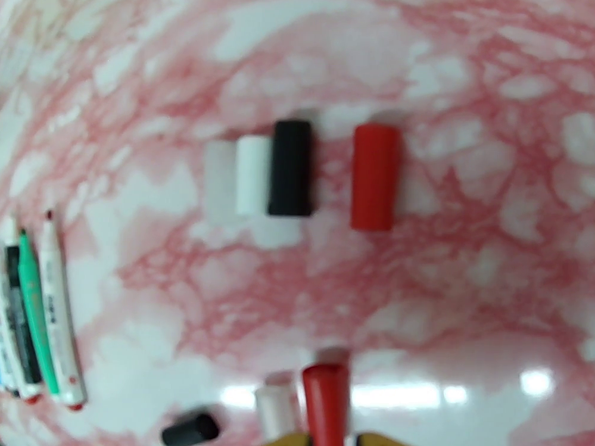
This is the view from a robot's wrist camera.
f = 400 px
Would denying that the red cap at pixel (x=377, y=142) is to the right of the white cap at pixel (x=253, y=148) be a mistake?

yes

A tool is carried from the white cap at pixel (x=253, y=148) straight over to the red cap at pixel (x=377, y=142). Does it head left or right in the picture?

right

